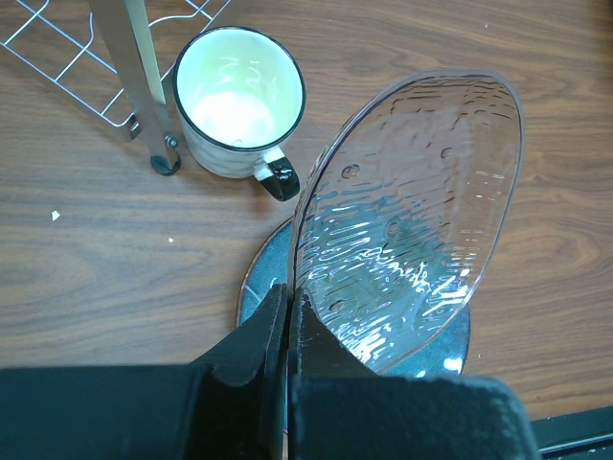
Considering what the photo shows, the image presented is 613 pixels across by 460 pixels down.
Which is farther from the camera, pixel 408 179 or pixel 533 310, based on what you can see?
pixel 533 310

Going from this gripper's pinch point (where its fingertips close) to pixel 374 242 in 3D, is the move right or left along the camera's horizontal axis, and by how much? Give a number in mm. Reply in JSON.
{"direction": "right", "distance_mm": 37}

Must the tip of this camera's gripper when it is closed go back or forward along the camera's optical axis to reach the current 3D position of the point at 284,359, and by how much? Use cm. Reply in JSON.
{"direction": "back", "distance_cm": 6.1}

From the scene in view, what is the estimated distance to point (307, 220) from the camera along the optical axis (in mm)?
143

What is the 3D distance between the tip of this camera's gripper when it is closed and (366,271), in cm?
4.7

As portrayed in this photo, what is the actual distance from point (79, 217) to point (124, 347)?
0.109 metres

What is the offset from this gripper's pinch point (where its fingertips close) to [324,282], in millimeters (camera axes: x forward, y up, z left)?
(17, 3, -13)

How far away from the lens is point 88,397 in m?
0.032

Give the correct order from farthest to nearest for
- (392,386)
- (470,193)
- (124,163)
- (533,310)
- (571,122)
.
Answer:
1. (571,122)
2. (533,310)
3. (124,163)
4. (470,193)
5. (392,386)

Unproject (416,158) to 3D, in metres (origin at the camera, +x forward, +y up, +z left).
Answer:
(0.162, 0.032, -0.045)

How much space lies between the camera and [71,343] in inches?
11.06

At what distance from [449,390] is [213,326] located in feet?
0.981

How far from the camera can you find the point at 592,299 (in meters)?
0.414

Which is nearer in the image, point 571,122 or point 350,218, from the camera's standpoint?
point 350,218

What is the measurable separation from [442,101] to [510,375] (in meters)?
0.333

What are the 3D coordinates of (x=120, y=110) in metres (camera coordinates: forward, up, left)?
(0.310, 0.102, 0.161)

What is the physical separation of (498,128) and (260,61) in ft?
0.593

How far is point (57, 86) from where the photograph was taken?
0.301m

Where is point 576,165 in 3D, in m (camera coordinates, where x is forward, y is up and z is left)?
(0.433, 0.080, -0.309)

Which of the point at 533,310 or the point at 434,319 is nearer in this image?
the point at 434,319

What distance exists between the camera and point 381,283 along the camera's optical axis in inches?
7.47

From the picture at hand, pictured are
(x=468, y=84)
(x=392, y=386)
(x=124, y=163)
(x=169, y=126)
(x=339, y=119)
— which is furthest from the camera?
(x=339, y=119)

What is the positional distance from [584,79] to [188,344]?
540mm

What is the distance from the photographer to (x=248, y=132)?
12.88 inches

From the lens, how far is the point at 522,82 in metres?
0.428

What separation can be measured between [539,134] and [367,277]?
36.3cm

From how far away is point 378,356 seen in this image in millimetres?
197
